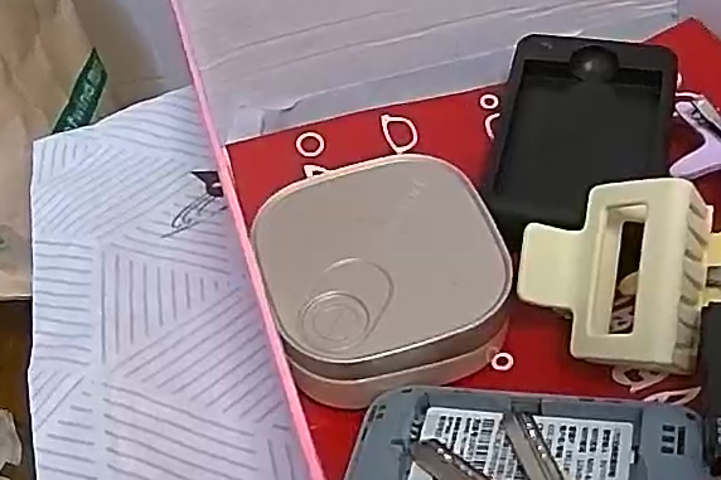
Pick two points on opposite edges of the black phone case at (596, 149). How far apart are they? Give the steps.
Actual span ≈ 6.0 cm
Edges: (493, 138), (667, 158)
Span in the image = sqrt((667 - 493)^2 + (158 - 138)^2) = 175 px
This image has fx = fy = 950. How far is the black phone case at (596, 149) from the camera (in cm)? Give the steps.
Depth = focal length * actual span / span in the image = 950 * 6.0 / 175 = 32.6 cm
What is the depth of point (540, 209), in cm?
29.5
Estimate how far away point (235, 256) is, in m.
0.330
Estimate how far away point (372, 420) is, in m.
0.265
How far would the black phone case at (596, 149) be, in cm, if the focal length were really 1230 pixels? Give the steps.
Depth = focal length * actual span / span in the image = 1230 * 6.0 / 175 = 42.2 cm
